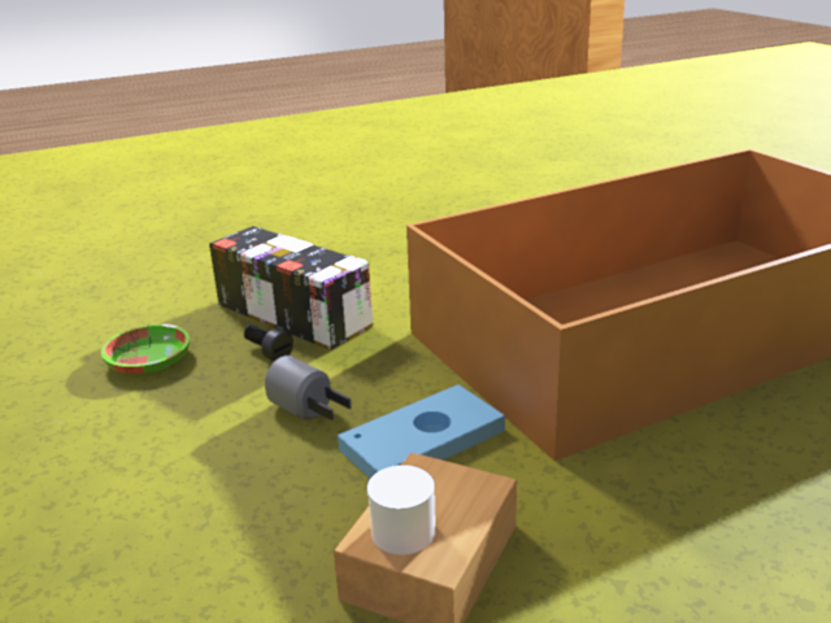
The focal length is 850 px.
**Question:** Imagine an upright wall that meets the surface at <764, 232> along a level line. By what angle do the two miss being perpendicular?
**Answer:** 90°.

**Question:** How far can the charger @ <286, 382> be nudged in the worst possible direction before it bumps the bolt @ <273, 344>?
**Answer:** 33 mm.

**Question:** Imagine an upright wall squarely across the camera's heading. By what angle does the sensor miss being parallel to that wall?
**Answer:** 27°.

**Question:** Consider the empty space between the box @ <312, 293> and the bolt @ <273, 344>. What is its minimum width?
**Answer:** 15 mm.

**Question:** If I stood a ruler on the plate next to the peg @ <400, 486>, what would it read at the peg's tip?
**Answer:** 23 mm.

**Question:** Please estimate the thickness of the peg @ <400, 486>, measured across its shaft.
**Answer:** 25 mm.

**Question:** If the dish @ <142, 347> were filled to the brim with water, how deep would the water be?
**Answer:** 9 mm.

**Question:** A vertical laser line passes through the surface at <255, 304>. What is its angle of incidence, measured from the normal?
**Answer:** 90°.

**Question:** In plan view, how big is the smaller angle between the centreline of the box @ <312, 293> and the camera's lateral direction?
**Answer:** 39°.

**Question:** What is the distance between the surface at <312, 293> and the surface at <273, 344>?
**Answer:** 38 mm.

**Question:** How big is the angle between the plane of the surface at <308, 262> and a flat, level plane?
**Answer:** 0°.

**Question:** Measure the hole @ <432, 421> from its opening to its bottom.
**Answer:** 8 mm.

